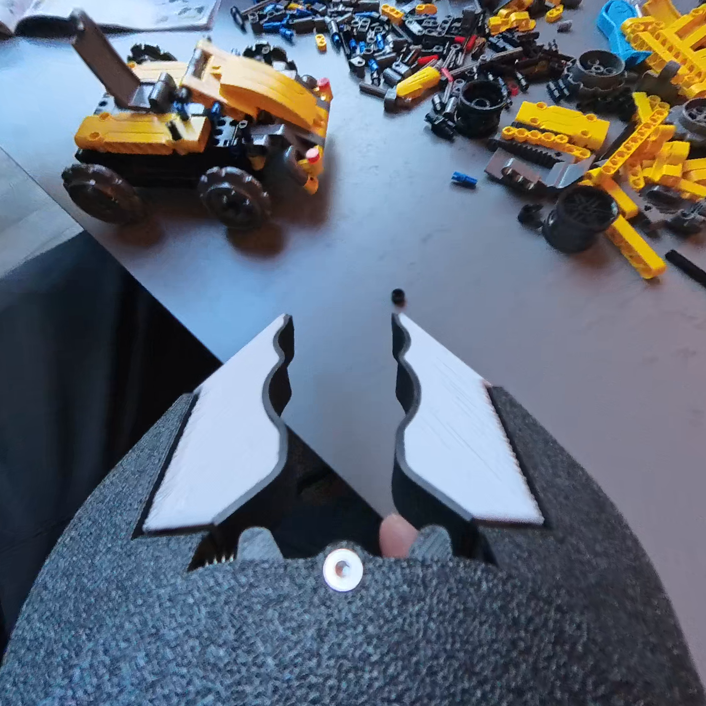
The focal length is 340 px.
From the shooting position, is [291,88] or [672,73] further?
[672,73]

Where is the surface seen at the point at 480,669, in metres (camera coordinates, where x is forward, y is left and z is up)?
(0.042, -0.016, -0.039)

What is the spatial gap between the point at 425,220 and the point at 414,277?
42 millimetres

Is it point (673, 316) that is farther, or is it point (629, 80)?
point (629, 80)

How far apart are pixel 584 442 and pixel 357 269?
0.14m

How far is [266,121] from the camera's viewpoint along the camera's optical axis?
0.20 meters

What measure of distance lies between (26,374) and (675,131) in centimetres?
48.9

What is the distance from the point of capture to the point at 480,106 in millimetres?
228

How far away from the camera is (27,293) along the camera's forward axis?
299mm

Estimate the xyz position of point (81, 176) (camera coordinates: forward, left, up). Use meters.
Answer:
(0.182, 0.148, 0.096)

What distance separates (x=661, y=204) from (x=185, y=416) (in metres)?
0.27

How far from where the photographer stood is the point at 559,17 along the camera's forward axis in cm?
28.2

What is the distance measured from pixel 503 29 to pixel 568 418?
1.028 feet

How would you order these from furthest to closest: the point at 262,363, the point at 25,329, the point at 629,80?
the point at 25,329 → the point at 629,80 → the point at 262,363

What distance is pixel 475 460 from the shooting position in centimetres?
7.5

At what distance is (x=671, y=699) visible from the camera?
0.143ft

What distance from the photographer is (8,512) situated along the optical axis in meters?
0.23

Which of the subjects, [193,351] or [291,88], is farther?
[193,351]

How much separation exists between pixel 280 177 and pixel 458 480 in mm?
224

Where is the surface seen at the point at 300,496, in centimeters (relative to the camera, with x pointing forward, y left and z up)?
(17.8, 2.8, -7.6)

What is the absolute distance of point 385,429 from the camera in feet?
0.53

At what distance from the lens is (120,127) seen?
19.0 cm

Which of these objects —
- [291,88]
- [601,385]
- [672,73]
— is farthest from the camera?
[672,73]
